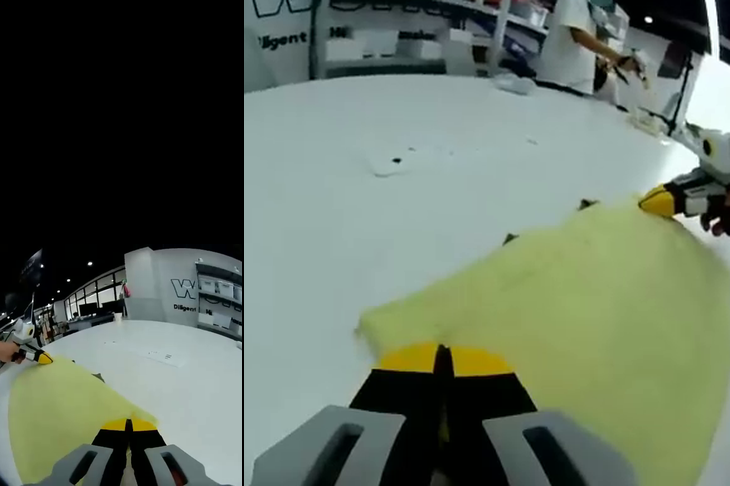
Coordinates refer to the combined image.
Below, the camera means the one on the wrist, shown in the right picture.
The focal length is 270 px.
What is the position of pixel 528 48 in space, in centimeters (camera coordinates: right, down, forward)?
(65.8, -258.4, 289.7)

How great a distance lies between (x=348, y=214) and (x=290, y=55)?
2322 mm

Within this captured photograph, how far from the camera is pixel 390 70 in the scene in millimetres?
1672

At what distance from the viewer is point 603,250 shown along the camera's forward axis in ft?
0.707

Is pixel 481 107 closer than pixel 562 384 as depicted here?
No

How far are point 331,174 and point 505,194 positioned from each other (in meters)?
0.166

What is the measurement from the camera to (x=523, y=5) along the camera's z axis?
198.3 cm

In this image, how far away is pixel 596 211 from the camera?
0.264 meters

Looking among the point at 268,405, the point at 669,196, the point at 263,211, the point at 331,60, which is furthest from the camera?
the point at 331,60

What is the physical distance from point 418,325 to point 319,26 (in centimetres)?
246.9

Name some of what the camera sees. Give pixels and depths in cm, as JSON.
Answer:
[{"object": "flat yellow cloth garment", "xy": [591, 303], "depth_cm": 16.9}]

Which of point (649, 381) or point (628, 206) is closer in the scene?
point (649, 381)

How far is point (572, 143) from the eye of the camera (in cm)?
45.7

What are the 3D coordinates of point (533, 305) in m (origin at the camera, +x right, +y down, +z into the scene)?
(0.028, 0.037, 0.156)

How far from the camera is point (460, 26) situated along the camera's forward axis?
82.71 inches

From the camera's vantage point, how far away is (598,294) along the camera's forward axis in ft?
0.581

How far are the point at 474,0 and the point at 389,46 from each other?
0.955 meters

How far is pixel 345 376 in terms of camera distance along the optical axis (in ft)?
0.329
